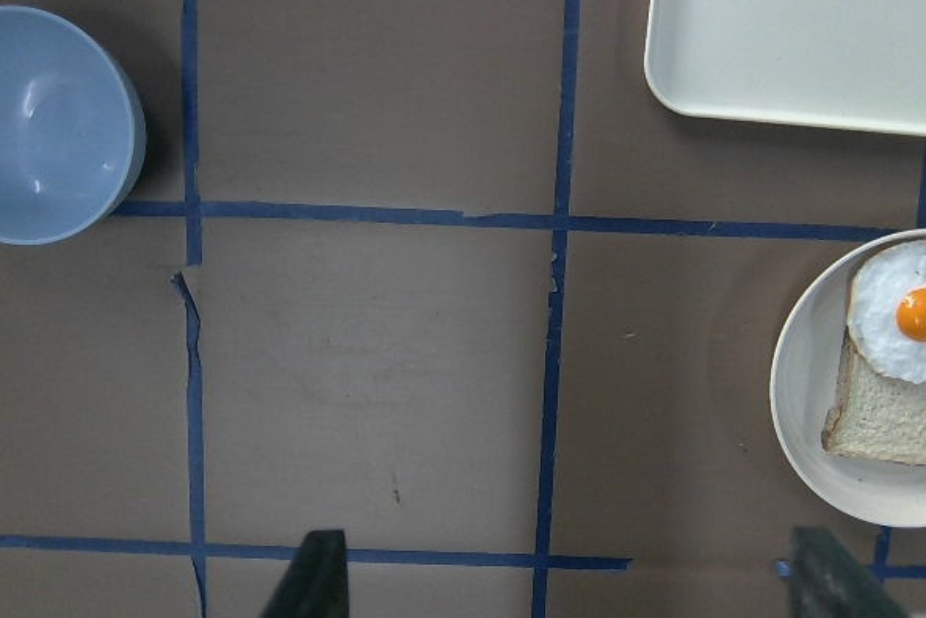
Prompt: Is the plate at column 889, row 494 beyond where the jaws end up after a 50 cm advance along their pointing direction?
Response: no

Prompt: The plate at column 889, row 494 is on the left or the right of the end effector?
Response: right

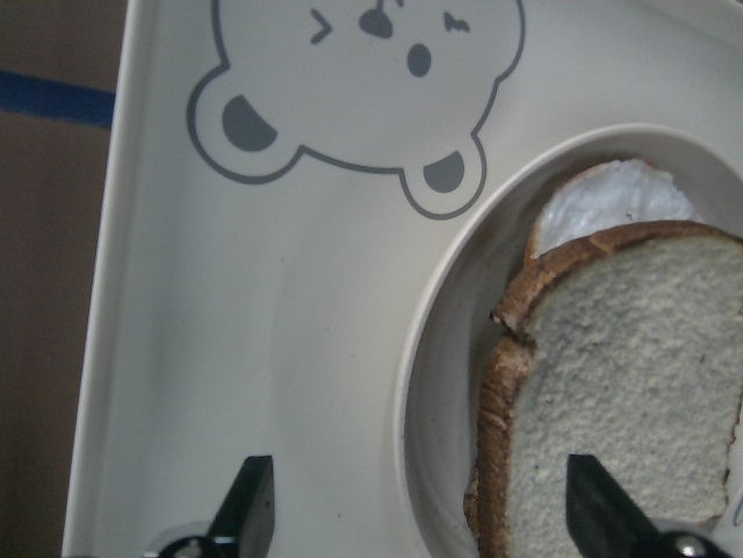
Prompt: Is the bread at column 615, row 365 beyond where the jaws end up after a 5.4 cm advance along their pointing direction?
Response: no

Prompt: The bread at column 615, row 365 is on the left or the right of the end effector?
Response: right

